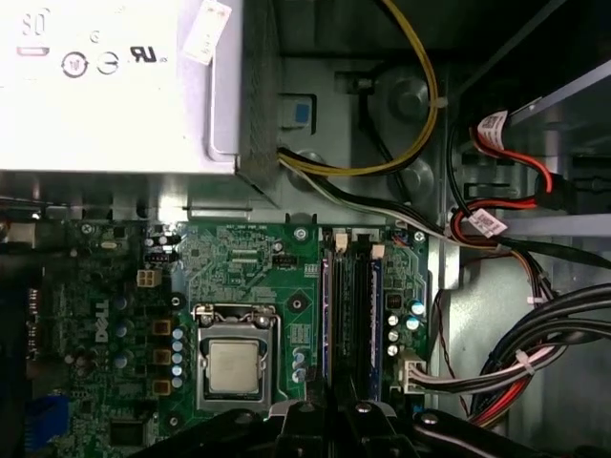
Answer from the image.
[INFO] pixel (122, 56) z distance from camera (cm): 9.2
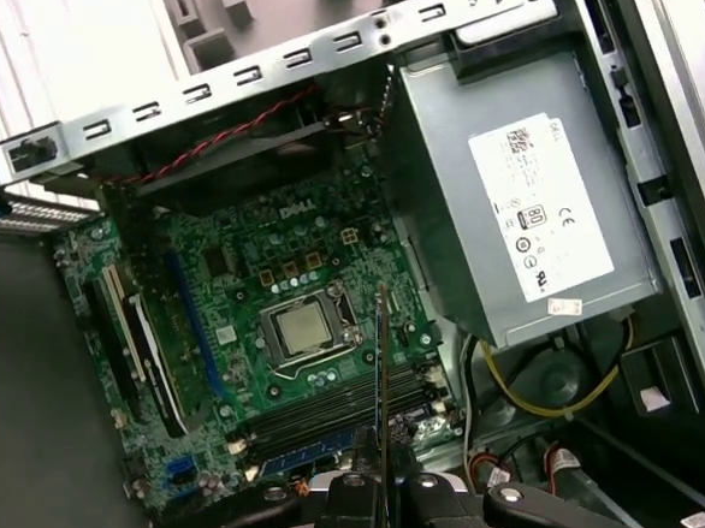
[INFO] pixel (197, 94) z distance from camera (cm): 19.5
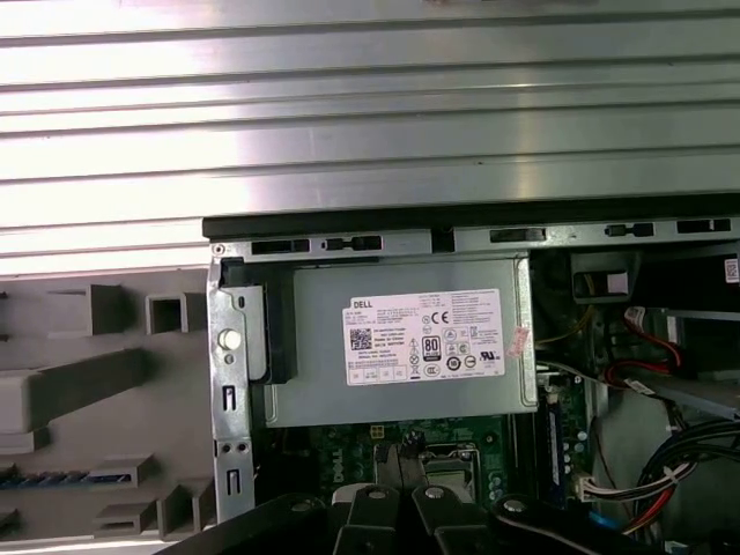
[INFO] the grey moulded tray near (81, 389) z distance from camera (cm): 28.4
